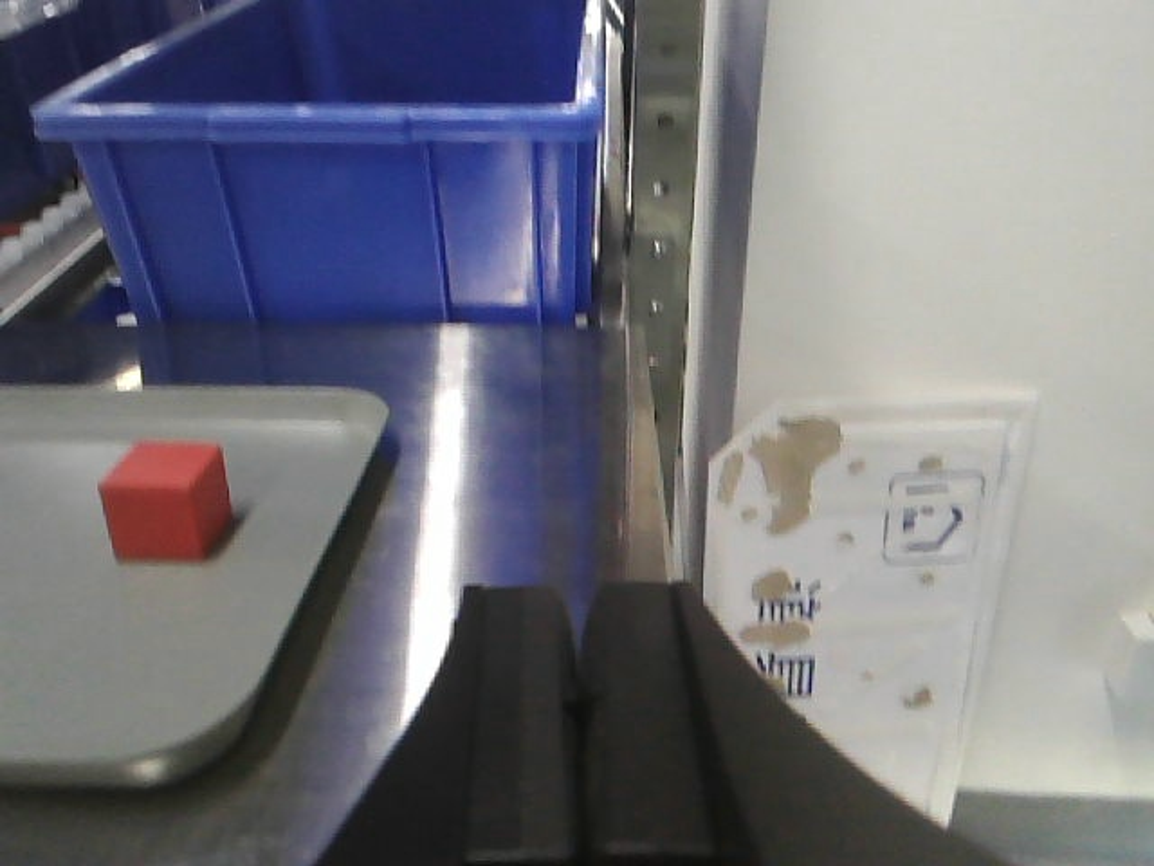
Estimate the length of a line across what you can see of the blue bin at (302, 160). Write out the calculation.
Actual size ~ 32.4 cm
Opposite edges: (80, 160), (595, 160)
Size in the image = 595 - 80 = 515 px
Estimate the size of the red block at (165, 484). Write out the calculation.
Actual size ~ 4.7 cm
Opposite edges: (165, 442), (165, 558)
Size in the image = 558 - 442 = 116 px
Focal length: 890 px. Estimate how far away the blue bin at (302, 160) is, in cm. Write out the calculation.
Depth = focal length * actual size / size in the image = 890 * 32.4 / 515 = 56.0 cm
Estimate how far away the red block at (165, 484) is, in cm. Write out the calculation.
Depth = focal length * actual size / size in the image = 890 * 4.7 / 116 = 36.1 cm
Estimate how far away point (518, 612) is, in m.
0.103
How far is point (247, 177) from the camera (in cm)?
56.3
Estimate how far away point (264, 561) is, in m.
0.360
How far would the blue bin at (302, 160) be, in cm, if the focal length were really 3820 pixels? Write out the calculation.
Depth = focal length * actual size / size in the image = 3820 * 32.4 / 515 = 240.3 cm
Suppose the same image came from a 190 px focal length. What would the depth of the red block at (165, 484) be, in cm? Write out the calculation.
Depth = focal length * actual size / size in the image = 190 * 4.7 / 116 = 7.7 cm
